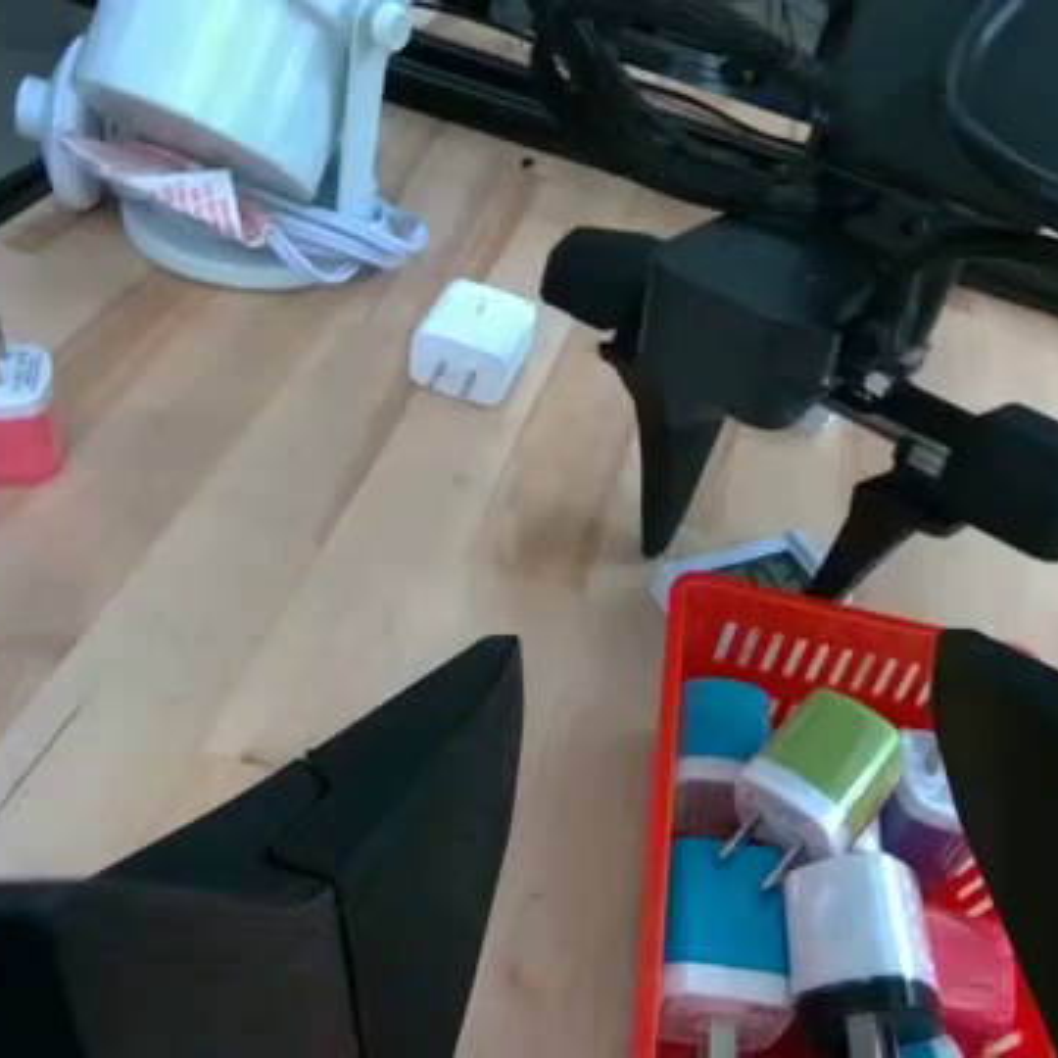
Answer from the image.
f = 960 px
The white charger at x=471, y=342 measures 40 millimetres across.
